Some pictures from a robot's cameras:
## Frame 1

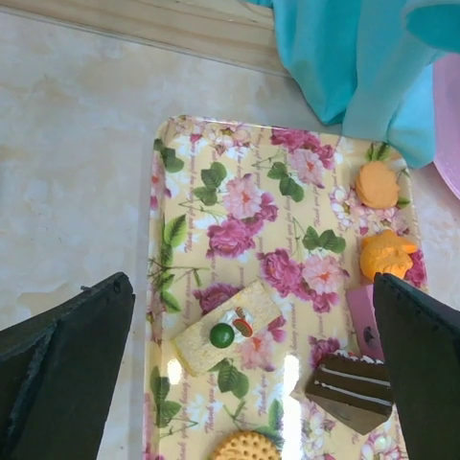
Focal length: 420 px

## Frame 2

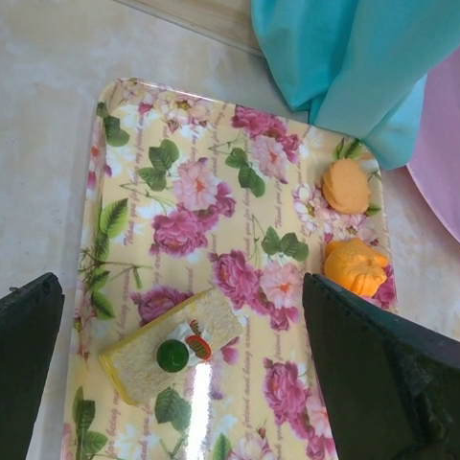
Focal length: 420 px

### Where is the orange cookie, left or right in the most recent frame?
Right.

